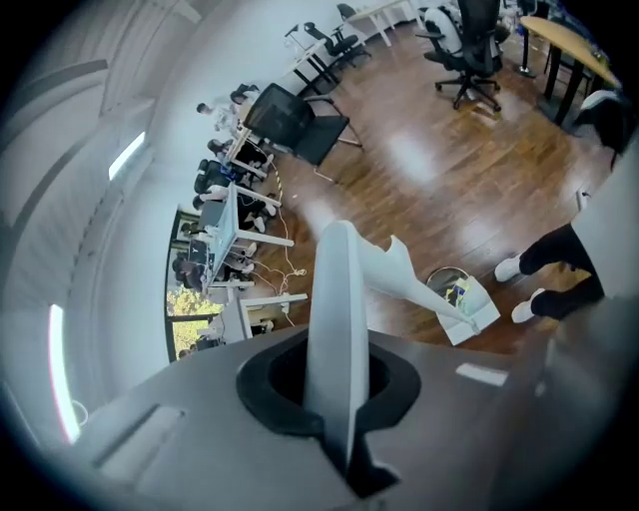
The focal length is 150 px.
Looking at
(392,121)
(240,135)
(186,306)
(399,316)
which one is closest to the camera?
(399,316)

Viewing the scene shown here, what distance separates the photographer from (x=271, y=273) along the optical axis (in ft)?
6.521

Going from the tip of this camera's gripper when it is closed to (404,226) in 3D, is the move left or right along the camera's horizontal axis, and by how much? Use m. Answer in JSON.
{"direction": "right", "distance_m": 0.605}

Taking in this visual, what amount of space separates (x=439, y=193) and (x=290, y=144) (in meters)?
1.312

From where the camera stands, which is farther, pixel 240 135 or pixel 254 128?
pixel 240 135

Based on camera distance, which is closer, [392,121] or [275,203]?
[392,121]

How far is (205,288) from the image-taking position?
1738 millimetres

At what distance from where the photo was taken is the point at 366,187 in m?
1.256

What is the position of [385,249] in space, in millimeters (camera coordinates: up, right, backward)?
(9, 489, -1094)

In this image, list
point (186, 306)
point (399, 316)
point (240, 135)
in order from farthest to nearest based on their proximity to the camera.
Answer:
point (186, 306)
point (240, 135)
point (399, 316)

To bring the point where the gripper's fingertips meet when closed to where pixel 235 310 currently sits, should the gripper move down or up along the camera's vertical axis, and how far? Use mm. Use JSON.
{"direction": "down", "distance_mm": 386}

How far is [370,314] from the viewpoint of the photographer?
1.095 m

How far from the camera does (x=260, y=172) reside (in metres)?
2.409

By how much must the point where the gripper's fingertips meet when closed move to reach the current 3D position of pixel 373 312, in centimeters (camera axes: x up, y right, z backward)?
(-43.1, 39.7, -97.0)

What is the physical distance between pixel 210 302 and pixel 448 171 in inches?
159.64

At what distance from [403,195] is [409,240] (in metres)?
0.357

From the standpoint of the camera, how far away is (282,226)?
6.448 feet

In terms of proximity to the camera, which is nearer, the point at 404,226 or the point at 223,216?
the point at 404,226

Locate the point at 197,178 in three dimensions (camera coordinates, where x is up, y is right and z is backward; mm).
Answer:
(992, -1705, -1609)

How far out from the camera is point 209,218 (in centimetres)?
134.5

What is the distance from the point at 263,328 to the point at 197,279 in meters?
1.160

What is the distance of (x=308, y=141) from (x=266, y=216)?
4.427ft

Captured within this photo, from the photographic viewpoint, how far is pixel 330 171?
61.12 inches

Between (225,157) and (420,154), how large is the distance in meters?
2.654

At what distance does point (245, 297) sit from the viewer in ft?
7.894

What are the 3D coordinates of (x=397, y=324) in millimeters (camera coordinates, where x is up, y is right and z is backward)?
(-540, 551, -955)

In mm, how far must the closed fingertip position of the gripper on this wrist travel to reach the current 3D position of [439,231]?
1108
